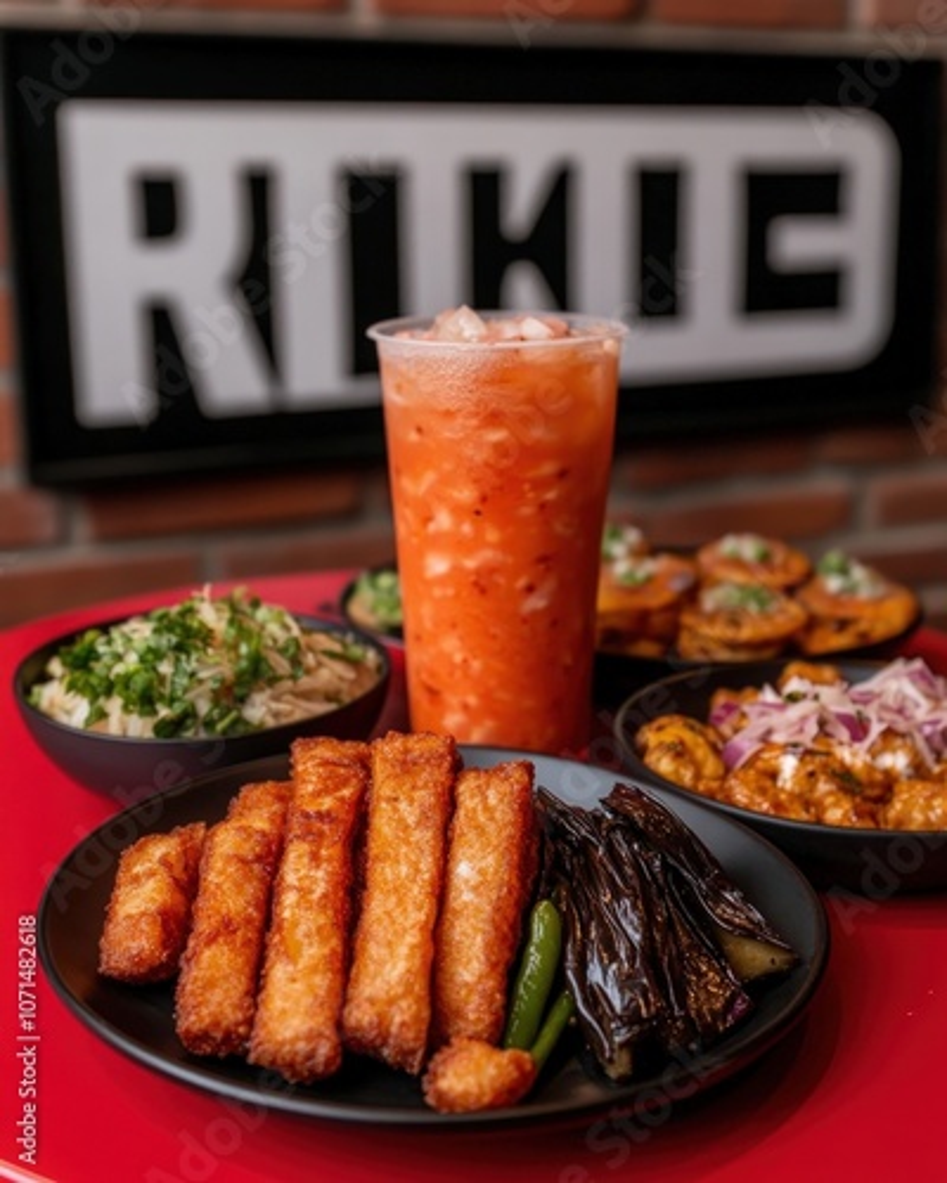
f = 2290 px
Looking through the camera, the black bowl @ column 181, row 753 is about 34.8 inches away.
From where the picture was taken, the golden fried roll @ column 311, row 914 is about 28.6 inches away.
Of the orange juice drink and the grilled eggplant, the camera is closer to the grilled eggplant.
